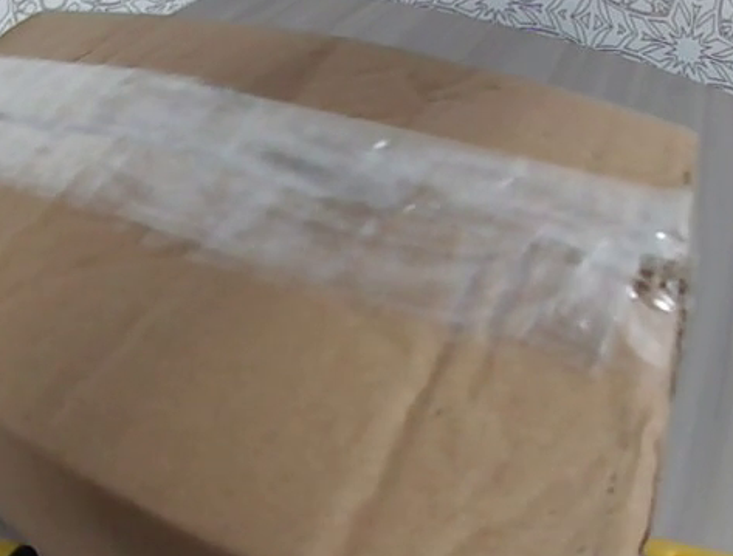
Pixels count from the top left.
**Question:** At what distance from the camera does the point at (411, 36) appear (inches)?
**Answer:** 21.8 in

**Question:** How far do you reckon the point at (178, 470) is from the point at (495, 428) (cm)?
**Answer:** 4.6 cm

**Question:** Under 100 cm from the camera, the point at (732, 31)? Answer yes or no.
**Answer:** yes

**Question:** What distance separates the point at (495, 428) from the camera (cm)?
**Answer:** 9.3 cm

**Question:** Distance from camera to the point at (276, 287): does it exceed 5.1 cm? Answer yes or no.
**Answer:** yes

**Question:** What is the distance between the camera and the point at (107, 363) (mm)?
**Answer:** 100 mm

